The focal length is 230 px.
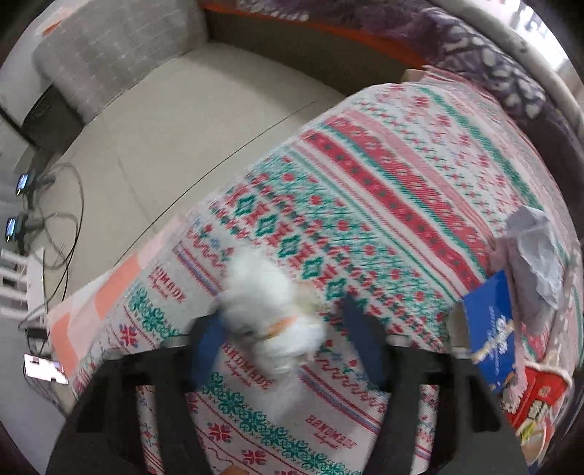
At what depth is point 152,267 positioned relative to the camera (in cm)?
12.2

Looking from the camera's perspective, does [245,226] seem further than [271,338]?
Yes

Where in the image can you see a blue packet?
(490, 329)

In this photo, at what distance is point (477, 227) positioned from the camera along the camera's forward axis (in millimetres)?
130

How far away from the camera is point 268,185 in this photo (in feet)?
0.444

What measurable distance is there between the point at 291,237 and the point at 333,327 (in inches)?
2.20

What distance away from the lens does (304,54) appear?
47.4 cm

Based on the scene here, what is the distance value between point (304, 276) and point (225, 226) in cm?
5.4

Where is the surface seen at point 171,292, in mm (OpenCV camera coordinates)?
(-70, 30, 120)

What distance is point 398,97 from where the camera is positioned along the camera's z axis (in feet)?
0.539

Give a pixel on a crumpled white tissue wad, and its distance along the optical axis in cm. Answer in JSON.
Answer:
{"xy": [270, 314], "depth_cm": 10.1}

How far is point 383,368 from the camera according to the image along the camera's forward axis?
6.5cm

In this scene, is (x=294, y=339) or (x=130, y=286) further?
(x=130, y=286)

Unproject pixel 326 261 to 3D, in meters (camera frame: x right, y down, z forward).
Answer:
(0.022, 0.011, 0.125)

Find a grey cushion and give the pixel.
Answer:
(109,54)

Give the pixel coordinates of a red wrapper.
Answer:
(537, 398)

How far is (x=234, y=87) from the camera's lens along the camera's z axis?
55.2cm

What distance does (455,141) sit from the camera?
151 mm

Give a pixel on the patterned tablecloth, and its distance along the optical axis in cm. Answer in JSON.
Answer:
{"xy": [383, 190], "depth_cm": 13.8}

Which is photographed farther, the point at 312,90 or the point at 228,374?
the point at 312,90

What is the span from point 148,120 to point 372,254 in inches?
29.65

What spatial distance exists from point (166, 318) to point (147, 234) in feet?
1.369
